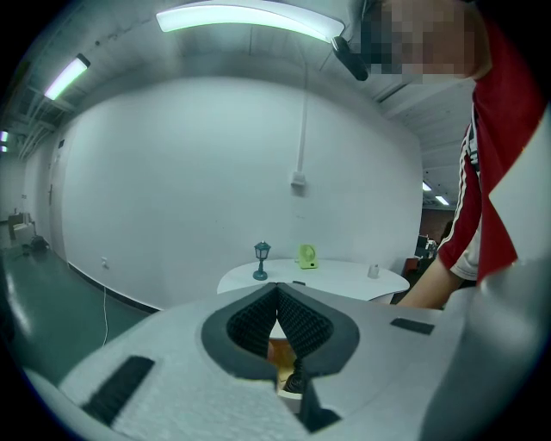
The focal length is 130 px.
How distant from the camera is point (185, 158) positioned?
775mm

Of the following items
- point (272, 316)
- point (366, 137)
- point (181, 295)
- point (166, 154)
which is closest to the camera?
point (272, 316)

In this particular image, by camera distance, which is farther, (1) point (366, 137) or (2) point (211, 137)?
(1) point (366, 137)

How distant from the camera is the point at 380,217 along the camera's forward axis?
1.11 meters

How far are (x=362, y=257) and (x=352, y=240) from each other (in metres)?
0.24

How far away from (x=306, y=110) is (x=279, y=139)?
39.8cm

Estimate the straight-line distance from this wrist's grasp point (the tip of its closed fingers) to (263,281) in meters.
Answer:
0.57

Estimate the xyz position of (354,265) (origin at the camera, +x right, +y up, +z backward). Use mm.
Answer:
(640, -381, -920)

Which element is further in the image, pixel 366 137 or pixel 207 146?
pixel 366 137

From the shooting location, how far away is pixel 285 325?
89 mm

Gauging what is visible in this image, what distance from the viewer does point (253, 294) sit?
0.296 ft

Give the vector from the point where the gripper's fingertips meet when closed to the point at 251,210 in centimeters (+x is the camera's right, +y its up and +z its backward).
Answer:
(-16.9, 11.0, -78.1)

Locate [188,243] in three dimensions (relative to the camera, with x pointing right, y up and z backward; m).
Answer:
(-0.621, -0.179, -0.830)

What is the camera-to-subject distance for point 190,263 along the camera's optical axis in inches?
33.11

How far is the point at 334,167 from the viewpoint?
97.3cm

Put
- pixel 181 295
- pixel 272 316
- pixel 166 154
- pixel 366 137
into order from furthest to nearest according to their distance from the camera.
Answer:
pixel 366 137 > pixel 181 295 > pixel 166 154 > pixel 272 316

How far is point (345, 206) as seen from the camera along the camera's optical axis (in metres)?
1.02

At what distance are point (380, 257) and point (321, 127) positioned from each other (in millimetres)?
1425

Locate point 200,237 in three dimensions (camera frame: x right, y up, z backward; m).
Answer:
(-0.530, -0.132, -0.841)

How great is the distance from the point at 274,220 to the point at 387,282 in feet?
2.96

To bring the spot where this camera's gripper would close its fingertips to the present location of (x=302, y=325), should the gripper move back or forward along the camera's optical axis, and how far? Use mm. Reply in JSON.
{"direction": "back", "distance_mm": 38}

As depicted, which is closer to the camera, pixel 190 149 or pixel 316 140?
pixel 190 149

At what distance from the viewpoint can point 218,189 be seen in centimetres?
83.9

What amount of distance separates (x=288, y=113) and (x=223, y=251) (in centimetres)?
119.0

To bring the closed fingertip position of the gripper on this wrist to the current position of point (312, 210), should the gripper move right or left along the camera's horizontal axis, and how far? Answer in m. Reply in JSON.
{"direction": "right", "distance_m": 0.275}

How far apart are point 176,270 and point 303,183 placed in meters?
1.18

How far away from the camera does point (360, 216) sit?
1.05 metres
